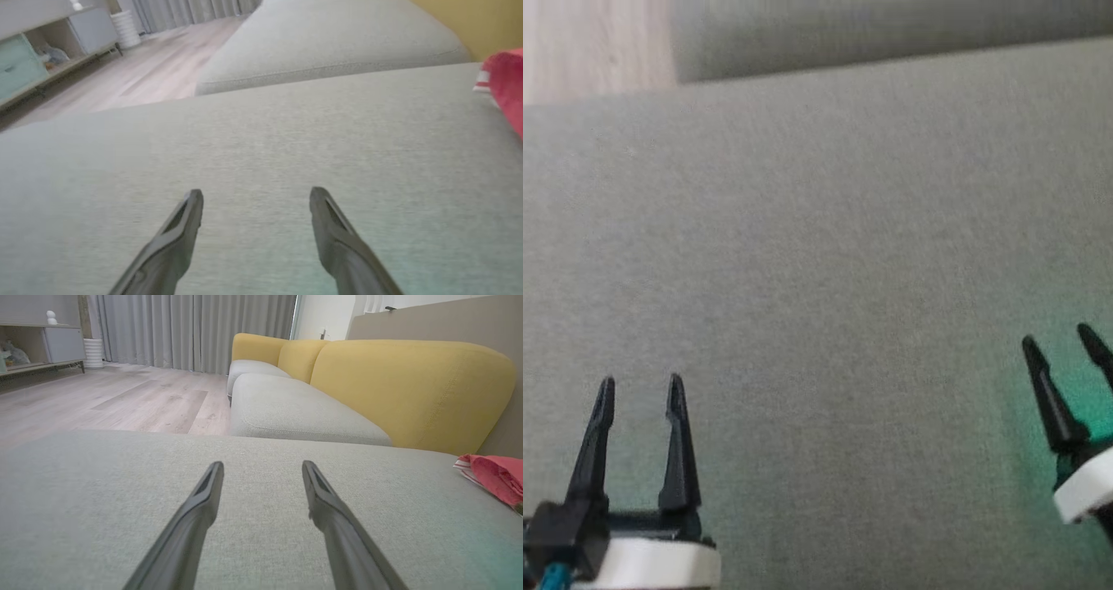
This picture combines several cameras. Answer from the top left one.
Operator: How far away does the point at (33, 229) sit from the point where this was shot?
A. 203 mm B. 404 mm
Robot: A
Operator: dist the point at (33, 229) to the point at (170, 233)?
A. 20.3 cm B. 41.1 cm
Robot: A
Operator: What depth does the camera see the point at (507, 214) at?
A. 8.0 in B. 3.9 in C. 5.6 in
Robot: C
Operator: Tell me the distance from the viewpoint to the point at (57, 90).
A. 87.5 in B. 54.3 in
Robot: A
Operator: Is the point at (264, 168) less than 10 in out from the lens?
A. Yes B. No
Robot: A
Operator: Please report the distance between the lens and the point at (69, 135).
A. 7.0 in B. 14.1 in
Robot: B
